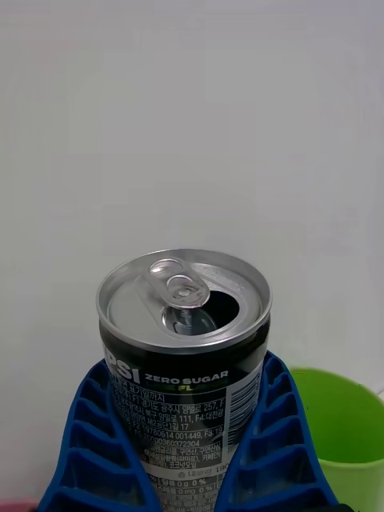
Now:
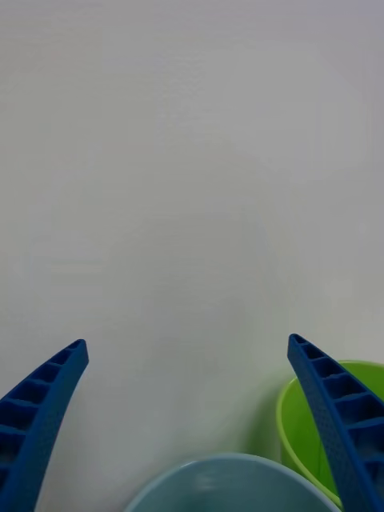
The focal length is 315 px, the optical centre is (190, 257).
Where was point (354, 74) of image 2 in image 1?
[325, 163]
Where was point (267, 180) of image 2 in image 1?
[256, 227]
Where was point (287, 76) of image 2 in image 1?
[276, 163]
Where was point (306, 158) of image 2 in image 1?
[285, 215]
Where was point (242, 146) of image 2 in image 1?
[242, 204]
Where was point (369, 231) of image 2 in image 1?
[334, 274]
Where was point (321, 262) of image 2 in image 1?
[293, 289]
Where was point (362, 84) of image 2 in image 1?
[330, 170]
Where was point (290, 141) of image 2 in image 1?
[275, 203]
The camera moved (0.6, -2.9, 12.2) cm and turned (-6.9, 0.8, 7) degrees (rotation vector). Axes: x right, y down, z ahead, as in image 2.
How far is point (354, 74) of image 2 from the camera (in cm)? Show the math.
Match in image 1: (325, 163)
Lens distortion: small
Corrected for the turn = (325, 163) rotated by (6.9, -0.8, -7) degrees = (311, 104)
Shift in x = 311 - 354 = -43 px
Pixels from centre = 311 - 190 = 121 px
Depth = (focal length × move right - pixels from centre × move ahead) / shift = (315 × 0.6 - 121 × 12.2) / (-43) = (189 - 1476.2) / (-43) = -1287.2 / (-43) = 29.9 cm
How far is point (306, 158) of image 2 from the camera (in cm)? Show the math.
Match in image 1: (285, 215)
Lens distortion: small
Corrected for the turn = (285, 215) rotated by (6.9, -0.8, -7) degrees = (274, 165)
Shift in x = 274 - 306 = -32 px
Pixels from centre = 274 - 190 = 84 px
Depth = (focal length × move right - pixels from centre × move ahead) / shift = (315 × 0.6 - 84 × 12.2) / (-32) = (189 - 1024.8) / (-32) = -835.8 / (-32) = 26.1 cm
